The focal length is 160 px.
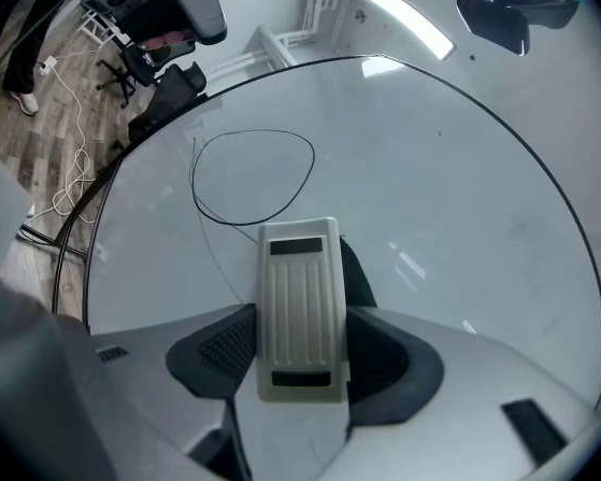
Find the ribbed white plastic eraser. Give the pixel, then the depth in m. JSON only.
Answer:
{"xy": [298, 287], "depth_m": 0.090}

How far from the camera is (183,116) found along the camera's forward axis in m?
0.29

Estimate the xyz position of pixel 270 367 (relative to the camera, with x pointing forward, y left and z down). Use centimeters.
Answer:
(7.7, 1.6, 7.0)

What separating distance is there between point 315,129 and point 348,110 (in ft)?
0.22

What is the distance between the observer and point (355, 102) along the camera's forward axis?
192mm

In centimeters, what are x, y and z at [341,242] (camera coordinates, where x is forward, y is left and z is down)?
(12.2, -3.1, 0.2)

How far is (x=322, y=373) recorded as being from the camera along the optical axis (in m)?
0.07

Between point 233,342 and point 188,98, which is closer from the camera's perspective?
point 233,342

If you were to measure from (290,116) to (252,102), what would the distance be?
119 millimetres

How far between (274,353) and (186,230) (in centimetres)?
15.0

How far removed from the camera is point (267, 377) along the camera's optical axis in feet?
0.25

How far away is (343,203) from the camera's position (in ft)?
0.44

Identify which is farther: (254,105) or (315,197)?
(254,105)

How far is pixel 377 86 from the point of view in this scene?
0.21 meters

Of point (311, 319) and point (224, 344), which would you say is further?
point (311, 319)

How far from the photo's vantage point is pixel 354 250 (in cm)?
11.9

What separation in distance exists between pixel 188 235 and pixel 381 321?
18.1 cm

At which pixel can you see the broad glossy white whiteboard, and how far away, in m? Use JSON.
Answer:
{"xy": [438, 168], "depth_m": 0.131}

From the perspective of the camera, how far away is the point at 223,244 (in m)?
0.14
